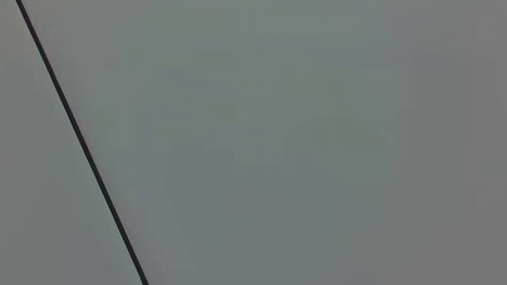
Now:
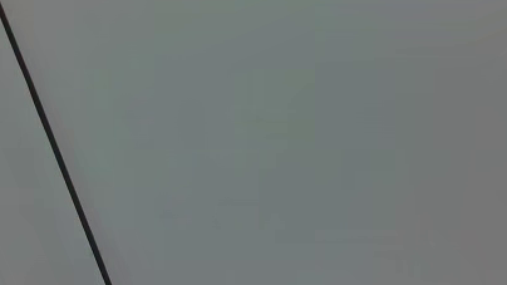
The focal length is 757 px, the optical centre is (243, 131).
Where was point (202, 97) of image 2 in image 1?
[295, 272]
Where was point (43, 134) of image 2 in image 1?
out of view
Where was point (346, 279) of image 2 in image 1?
out of view
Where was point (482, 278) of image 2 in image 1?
out of view
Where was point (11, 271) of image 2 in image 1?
out of view
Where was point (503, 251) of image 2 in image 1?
out of view
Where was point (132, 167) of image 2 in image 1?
out of view
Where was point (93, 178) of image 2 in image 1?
out of view
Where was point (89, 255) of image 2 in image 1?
out of view
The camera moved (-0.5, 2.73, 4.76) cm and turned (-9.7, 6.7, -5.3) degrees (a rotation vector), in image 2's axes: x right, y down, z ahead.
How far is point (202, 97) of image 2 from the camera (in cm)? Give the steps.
Match in image 1: (295, 272)
Lens distortion: small
Without the rotation = (295, 272) rotated by (9.7, -6.7, 5.3) degrees = (199, 142)
Parallax in y = 142 − 97 = 45 px
Pixels from centre = 142 − 131 = 11 px
Depth = (focal length × move down − pixels from centre × move ahead) / parallax = (757 × 2.73 − 11 × 4.76) / 45 = (2066.61 − 52.36) / 45 = 2014.25 / 45 = 44.8 cm
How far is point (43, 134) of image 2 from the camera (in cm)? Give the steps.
Match in image 1: out of view, so can't triangulate
Depth by eye ≈ 42.9 cm
